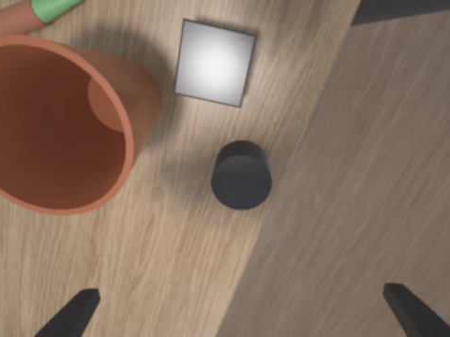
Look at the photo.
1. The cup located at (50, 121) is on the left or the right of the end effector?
Left.
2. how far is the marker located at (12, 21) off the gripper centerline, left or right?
Left 13.0 centimeters.
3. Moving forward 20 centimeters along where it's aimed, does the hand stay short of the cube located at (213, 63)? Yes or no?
No.
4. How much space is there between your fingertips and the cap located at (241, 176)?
9.2 centimeters.
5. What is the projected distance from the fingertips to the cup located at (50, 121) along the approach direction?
8.3 centimeters.
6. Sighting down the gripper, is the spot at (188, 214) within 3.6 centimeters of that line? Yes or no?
No.
